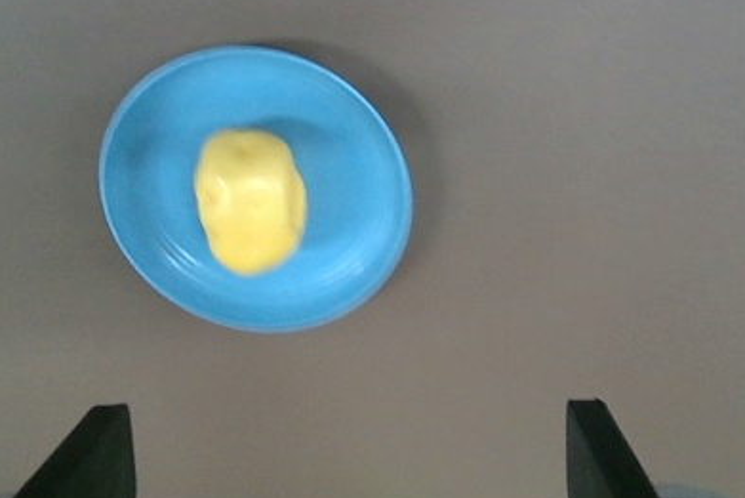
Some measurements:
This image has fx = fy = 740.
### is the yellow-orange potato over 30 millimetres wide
Yes.

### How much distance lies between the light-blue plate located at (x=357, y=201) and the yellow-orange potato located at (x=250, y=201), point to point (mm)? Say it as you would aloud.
Seventy-six millimetres.

